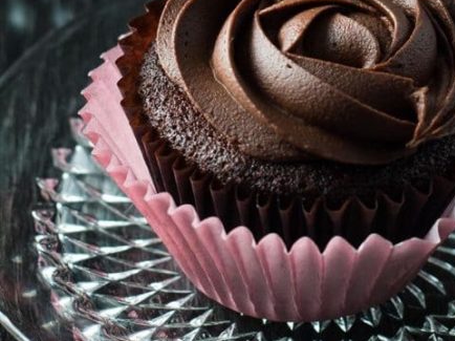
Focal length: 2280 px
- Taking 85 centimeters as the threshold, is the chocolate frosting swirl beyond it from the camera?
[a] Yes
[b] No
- b
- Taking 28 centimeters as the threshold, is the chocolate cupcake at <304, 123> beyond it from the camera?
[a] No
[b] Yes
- b
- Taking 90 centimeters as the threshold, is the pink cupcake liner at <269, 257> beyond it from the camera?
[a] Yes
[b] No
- b
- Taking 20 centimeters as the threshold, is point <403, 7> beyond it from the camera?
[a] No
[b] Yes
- b
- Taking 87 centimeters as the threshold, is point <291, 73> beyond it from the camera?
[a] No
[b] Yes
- a
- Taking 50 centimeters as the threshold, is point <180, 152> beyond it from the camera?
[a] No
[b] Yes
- a
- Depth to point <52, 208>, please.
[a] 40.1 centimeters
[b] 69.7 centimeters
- a
